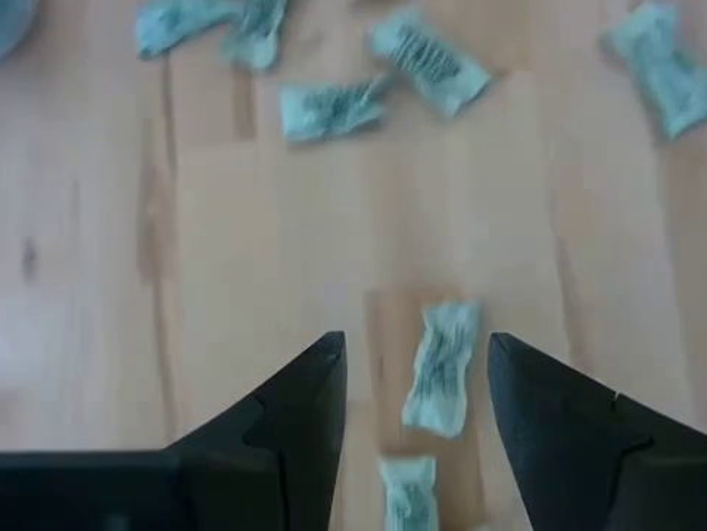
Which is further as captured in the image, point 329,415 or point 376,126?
point 376,126

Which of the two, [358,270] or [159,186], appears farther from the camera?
[159,186]

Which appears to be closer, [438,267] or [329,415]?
[329,415]

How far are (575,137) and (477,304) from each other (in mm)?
86

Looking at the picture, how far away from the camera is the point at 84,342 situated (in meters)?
0.240

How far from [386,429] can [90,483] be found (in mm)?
187

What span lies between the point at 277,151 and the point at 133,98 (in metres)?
0.083

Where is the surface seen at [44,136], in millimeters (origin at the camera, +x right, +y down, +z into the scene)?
(-161, -67, 255)

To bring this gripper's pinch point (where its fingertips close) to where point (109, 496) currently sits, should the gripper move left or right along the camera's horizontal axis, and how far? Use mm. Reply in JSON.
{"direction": "left", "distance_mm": 33}

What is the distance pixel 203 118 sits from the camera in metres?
0.239

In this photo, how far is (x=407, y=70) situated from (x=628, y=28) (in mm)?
98

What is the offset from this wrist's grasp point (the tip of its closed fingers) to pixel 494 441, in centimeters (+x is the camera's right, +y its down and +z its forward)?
(4.5, 5.6, 9.2)

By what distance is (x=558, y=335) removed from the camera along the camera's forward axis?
200 mm

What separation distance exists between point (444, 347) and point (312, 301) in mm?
63

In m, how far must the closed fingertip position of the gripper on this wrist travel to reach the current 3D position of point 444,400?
0.100

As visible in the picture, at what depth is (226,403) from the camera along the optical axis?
22.4 cm

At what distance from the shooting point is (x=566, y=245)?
20.3cm

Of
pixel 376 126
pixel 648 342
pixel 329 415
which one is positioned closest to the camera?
pixel 329 415

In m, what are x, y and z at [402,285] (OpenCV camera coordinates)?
(0.022, 0.009, 0.214)

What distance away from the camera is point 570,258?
0.202 metres

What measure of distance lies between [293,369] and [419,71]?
0.563ft

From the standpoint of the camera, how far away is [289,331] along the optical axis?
222 millimetres

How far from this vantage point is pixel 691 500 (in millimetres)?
45

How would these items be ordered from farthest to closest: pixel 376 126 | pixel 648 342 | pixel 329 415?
pixel 376 126, pixel 648 342, pixel 329 415

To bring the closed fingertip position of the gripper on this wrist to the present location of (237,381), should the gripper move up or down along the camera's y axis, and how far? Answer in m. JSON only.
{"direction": "down", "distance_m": 0.034}

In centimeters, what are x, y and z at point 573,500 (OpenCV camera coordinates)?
(3.2, 3.5, 6.8)

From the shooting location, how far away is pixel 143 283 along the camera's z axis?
23.7 cm
